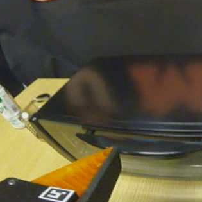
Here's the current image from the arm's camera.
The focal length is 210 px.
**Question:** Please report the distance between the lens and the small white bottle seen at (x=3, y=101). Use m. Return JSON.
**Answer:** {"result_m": 0.555}

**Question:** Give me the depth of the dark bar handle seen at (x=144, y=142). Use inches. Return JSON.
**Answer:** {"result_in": 8.6}

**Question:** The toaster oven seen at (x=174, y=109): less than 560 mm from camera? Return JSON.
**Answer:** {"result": true}

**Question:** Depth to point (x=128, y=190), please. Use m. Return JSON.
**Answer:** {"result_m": 0.336}

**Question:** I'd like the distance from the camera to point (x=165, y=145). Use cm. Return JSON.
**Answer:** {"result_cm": 20.6}

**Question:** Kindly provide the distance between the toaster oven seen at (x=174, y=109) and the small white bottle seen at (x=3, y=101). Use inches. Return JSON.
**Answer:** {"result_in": 19.2}

